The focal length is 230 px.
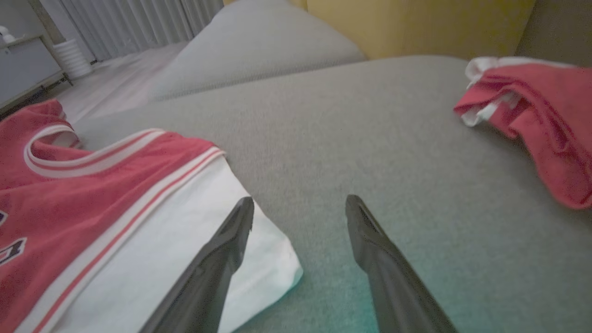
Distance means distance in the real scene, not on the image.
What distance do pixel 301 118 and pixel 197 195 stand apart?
0.127 meters

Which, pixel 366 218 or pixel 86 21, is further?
pixel 86 21

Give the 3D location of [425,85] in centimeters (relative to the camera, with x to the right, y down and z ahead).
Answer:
(15.1, -11.7, 26.5)

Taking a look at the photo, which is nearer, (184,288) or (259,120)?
(184,288)

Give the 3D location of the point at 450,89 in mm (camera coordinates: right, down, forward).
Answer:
(172, -107, 251)

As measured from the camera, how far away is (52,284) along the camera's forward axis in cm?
13.1

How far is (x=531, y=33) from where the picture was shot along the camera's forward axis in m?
0.465

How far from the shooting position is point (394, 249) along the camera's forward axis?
0.250ft

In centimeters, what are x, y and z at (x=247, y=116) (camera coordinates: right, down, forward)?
(-5.4, -7.6, 25.1)

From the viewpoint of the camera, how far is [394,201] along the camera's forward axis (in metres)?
0.150

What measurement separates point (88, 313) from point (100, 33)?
13.761ft

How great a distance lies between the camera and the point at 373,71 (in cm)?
31.6

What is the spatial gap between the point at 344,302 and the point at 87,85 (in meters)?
3.073

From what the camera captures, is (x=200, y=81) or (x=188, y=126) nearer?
(x=188, y=126)

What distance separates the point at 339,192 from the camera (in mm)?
159

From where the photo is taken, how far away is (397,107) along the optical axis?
230 millimetres

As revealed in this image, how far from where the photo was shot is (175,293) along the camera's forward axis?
63mm

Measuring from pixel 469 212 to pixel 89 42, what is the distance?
14.478 feet

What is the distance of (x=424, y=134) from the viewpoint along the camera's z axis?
19.3cm

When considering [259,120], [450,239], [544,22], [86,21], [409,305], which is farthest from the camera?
[86,21]

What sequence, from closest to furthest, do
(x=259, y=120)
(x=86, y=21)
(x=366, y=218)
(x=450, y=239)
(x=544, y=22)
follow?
(x=366, y=218), (x=450, y=239), (x=259, y=120), (x=544, y=22), (x=86, y=21)

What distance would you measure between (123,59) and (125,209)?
145.92 inches

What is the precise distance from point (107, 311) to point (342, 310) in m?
0.130
